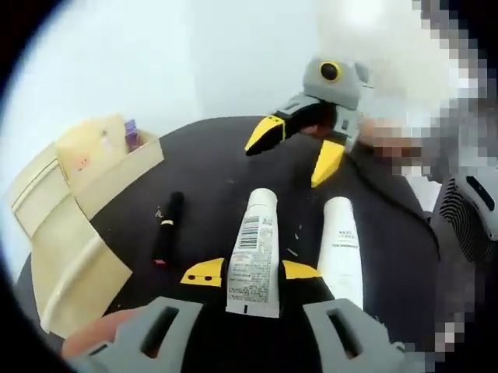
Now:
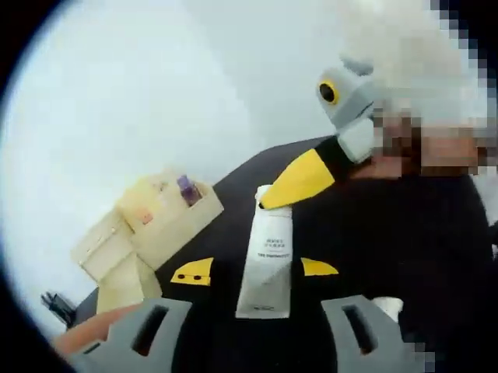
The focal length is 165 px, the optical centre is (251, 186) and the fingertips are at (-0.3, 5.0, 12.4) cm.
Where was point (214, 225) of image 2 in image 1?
[154, 173]
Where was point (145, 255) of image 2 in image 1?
[82, 199]
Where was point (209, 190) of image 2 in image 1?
[152, 139]
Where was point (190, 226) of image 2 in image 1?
[130, 171]
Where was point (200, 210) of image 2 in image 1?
[141, 156]
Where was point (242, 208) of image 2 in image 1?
[185, 159]
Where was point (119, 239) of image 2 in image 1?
[56, 178]
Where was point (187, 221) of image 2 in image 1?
[129, 164]
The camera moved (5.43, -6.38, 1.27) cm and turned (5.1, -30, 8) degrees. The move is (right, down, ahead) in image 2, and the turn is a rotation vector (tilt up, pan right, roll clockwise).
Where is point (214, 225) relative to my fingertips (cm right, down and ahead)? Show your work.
Match in image 1: (154, 173)
Lens distortion: too large to triangulate
Depth by eye ≈ 32.8 cm
Right of the camera ≈ -7.7 cm
Down from the camera ≈ 8.1 cm
Offset = (right, down, depth) − fingertips = (-7.7, 8.1, 32.8) − (-0.3, 5.0, 12.4) = (-7.4, 3.1, 20.4) cm
If I closed now, would that point be between the fingertips? no
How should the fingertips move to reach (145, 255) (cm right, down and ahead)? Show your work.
Match in image 1: (82, 199)
Lens distortion: too large to triangulate
Depth by eye ≈ 25.3 cm
Right of the camera ≈ -20.9 cm
Down from the camera ≈ 13.4 cm
Offset = (right, down, depth) − fingertips = (-20.9, 13.4, 25.3) − (-0.3, 5.0, 12.4) = (-20.6, 8.4, 12.9) cm
If I closed now, would that point be between the fingertips? no
